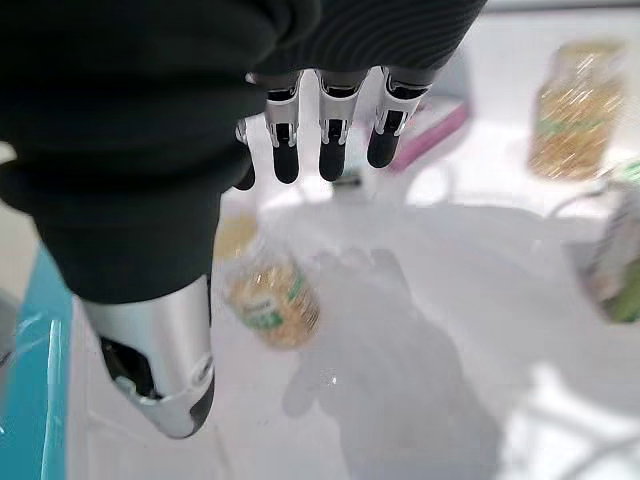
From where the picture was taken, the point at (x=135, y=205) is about 50 mm away.
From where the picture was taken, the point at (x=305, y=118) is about 326 mm away.
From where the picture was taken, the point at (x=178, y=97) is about 46 mm away.
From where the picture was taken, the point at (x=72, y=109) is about 41 mm away.
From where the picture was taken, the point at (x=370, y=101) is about 350 mm away.
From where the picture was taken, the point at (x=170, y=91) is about 45 mm away.
